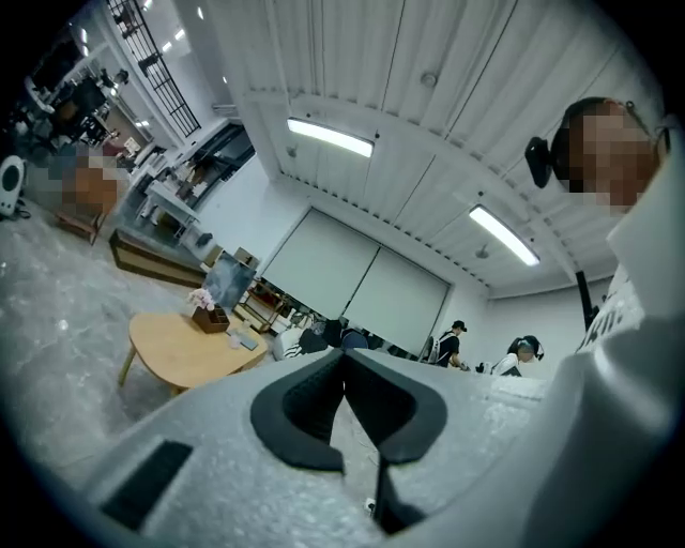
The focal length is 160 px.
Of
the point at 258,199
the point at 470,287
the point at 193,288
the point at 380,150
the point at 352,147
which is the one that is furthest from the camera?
the point at 258,199

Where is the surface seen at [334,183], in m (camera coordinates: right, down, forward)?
(-0.151, -1.649, 2.937)

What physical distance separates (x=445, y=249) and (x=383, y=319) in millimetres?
1830

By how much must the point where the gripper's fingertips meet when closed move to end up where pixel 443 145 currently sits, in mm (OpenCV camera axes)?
(1032, -1318, 1146)

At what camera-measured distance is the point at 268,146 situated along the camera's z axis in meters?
2.639

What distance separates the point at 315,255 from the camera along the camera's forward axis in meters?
3.281

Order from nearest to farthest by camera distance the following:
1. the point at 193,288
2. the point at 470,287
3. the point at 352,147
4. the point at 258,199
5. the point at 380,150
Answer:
the point at 352,147 → the point at 380,150 → the point at 193,288 → the point at 470,287 → the point at 258,199

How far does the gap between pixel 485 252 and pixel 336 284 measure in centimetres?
255.6

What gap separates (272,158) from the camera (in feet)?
9.735

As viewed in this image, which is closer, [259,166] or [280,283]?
[280,283]

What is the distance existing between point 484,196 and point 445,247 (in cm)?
141.7

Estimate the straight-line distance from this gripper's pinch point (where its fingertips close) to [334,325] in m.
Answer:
2.975

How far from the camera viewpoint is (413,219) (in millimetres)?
2658

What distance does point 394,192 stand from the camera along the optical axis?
2334 mm

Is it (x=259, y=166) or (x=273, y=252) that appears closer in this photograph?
(x=273, y=252)

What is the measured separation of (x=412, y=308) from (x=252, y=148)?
22.066 ft

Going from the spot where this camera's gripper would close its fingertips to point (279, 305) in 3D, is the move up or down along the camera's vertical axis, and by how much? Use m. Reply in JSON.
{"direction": "down", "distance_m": 0.620}

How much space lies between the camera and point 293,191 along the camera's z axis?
3441 millimetres

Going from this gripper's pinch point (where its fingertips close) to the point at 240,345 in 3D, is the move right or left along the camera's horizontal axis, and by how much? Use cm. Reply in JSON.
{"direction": "left", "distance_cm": 69.2}

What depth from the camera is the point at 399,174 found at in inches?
78.66

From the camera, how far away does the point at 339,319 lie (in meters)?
3.003

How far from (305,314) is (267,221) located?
2129 mm

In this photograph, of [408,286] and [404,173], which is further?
[408,286]

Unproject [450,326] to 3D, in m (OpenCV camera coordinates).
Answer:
(2.139, 1.172, 2.759)

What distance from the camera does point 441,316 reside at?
9.539 feet

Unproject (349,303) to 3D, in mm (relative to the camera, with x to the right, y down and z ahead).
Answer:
(139, 684, 3072)

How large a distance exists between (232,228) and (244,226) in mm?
301
